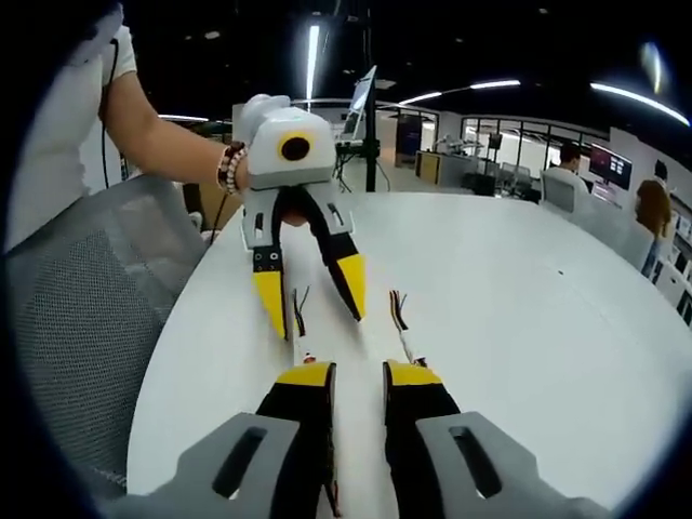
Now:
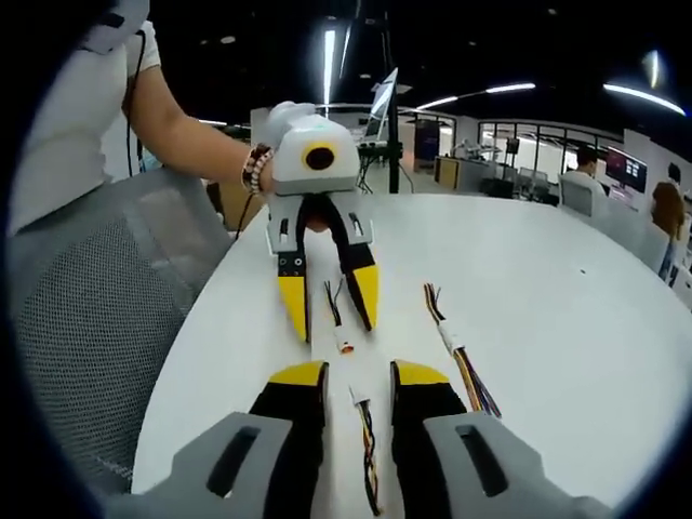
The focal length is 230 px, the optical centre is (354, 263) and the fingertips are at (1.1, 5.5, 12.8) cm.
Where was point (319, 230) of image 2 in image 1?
[296, 224]
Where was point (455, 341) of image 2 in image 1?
[415, 351]
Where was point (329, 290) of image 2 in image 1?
[295, 299]
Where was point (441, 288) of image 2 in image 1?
[408, 294]
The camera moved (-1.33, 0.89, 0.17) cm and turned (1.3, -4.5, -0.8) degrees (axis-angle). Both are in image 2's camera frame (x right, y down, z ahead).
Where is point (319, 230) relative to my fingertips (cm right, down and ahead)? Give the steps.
Same point in image 1: (296, 224)
Lens distortion: too large to triangulate
Depth ≈ 25.0 cm
Right of the camera = (x - centre x) · depth / focal length = (319 - 354) · 25.0 / 230 = -3.8 cm
Down from the camera = (y - centre y) · depth / focal length = (230 - 263) · 25.0 / 230 = -3.6 cm
Offset = (right, down, depth) - fingertips = (-3.8, -3.6, 25.0) - (1.1, 5.5, 12.8) = (-4.9, -9.1, 12.2) cm
Between the fingers? no
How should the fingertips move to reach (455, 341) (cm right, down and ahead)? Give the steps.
Same point in image 1: (415, 351)
Lens distortion: too large to triangulate
Depth ≈ 16.0 cm
Right of the camera ≈ 8.0 cm
Down from the camera ≈ 6.1 cm
Offset = (right, down, depth) - fingertips = (8.0, 6.1, 16.0) - (1.1, 5.5, 12.8) = (6.9, 0.6, 3.2) cm
Between the fingers? no
